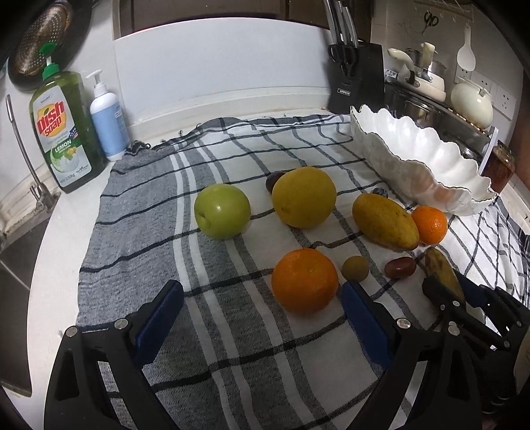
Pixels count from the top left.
Input: If you extend the line from the round yellow lemon near column 304, row 194 through the small dark red oval fruit near column 400, row 268 beyond the small dark red oval fruit near column 400, row 268, does it keep heading left or right horizontally?
a: right
b: left
Output: a: right
Input: A speaker who always confuses left and right asks for 'the left one' of the round yellow lemon near column 304, row 194 and the green apple near column 221, row 208 in this picture. Which do they actually want, the round yellow lemon near column 304, row 194 or the green apple near column 221, row 208?
a: the green apple
b: the round yellow lemon
Output: b: the round yellow lemon
Input: To keep a tool well away from the small dark red oval fruit near column 400, row 268, on which side of the green apple near column 221, row 208 should it wait, left or right in the image?
a: left
b: right
Output: a: left
